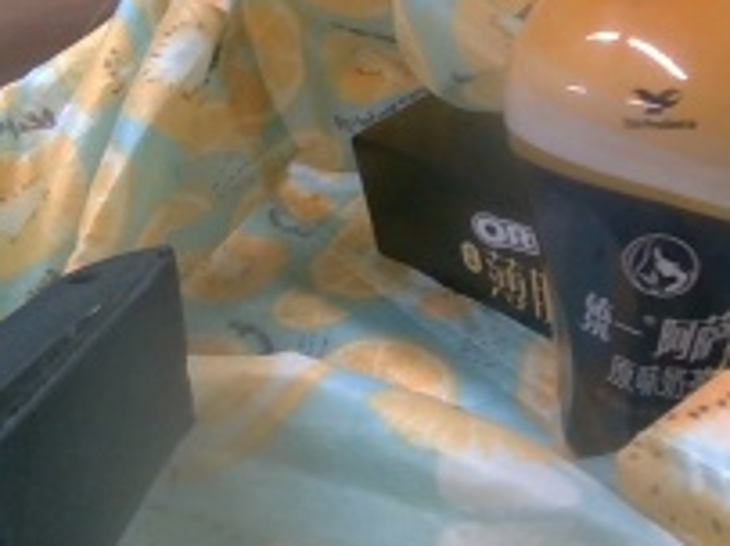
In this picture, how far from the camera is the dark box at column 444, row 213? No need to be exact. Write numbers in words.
twenty-six centimetres
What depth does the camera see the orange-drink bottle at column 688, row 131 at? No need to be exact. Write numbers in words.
ten centimetres
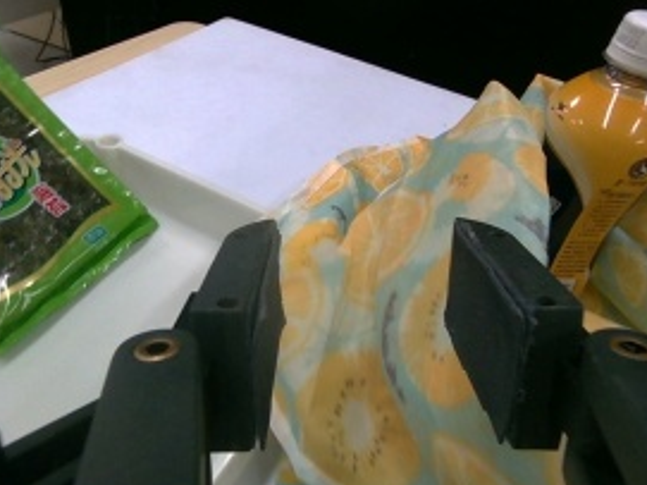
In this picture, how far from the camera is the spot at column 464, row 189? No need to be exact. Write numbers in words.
seventeen centimetres
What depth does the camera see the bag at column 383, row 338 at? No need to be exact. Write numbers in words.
sixteen centimetres
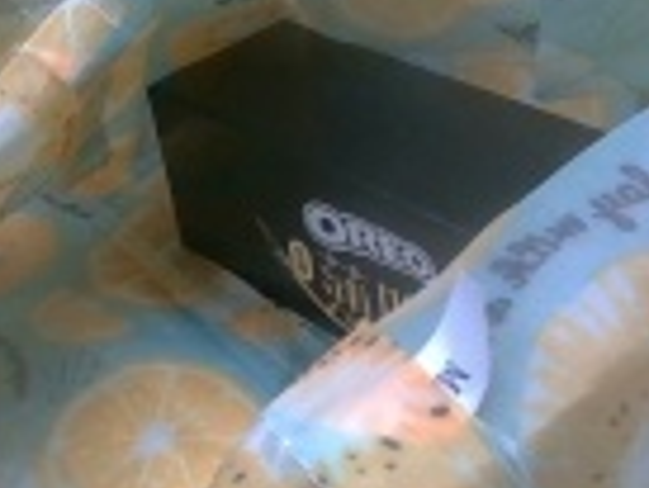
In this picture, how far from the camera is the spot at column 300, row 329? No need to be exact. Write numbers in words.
twenty-six centimetres
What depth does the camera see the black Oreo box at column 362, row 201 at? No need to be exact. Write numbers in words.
twenty-two centimetres
